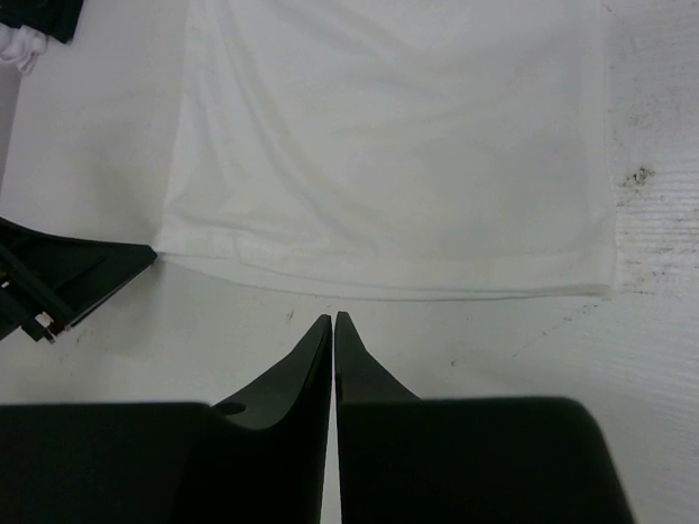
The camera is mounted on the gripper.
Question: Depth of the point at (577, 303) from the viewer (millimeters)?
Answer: 191 mm.

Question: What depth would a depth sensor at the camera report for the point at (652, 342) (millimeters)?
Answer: 174 mm.

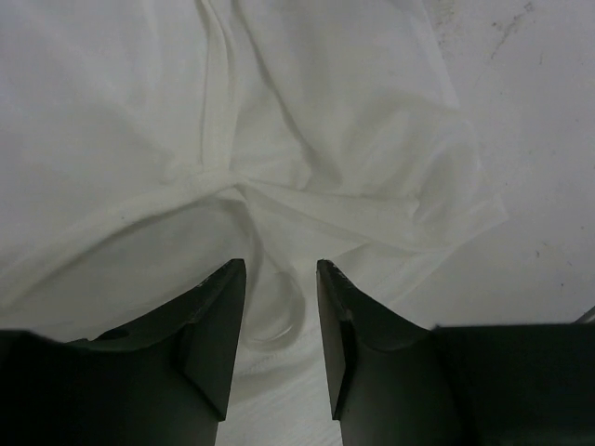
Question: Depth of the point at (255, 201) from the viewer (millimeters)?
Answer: 167 mm.

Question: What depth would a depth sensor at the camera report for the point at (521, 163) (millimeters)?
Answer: 246 mm.

